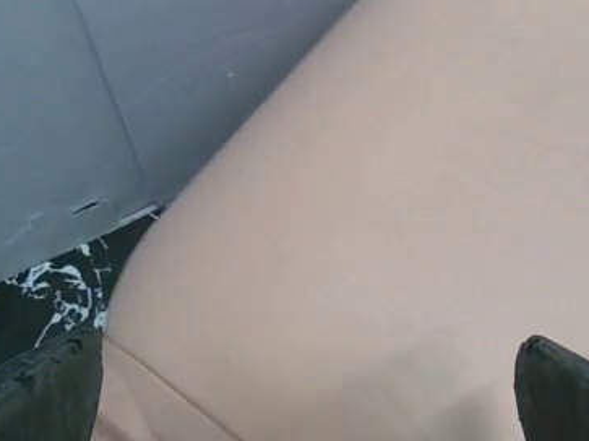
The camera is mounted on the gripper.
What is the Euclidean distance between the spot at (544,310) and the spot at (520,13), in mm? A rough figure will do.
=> 109 mm
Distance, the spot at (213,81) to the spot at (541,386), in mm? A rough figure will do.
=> 315 mm
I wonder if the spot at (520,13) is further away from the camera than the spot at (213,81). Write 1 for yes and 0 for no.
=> 0
